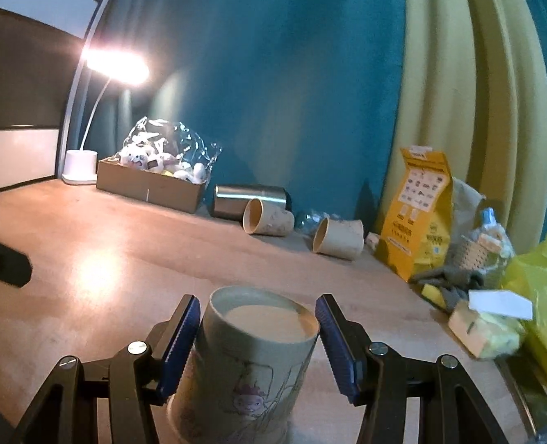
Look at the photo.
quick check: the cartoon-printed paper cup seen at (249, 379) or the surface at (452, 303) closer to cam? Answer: The cartoon-printed paper cup seen at (249, 379) is the nearer one.
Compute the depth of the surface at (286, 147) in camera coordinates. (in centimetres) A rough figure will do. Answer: 59 cm, roughly.
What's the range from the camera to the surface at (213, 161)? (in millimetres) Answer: It's about 590 mm away.
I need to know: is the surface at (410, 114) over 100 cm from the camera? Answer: Nope.
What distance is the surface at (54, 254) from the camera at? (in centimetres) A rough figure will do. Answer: I'd say 21 cm.
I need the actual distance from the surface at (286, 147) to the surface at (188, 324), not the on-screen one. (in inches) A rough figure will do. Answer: I'd say 22 in.
